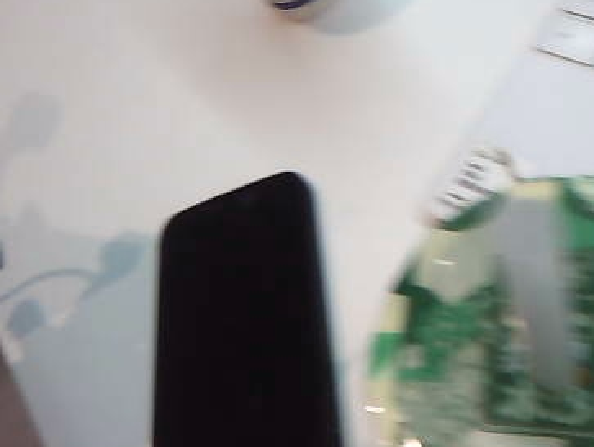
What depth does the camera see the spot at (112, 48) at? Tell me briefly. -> Close to 47.0 cm.
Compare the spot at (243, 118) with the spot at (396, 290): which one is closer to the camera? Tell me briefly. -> The spot at (396, 290), I think.
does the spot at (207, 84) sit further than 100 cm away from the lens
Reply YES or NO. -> NO
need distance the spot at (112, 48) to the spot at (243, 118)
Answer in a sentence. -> My estimate is 12.9 cm.
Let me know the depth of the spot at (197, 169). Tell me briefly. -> About 38.5 cm from the camera.
